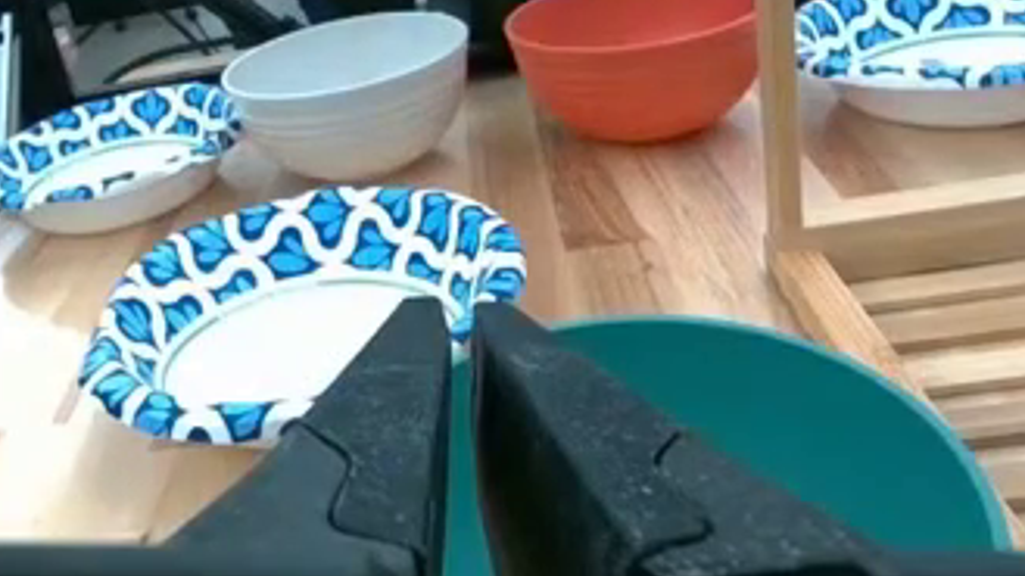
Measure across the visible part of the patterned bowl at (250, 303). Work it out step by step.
Physical size ≈ 18.0 cm
Edges: (94, 398), (493, 215)
Size in the image = √((493 − 94)² + (398 − 215)²) = 439 px
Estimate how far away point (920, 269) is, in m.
0.41
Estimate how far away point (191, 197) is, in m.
0.63
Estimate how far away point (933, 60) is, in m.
0.58
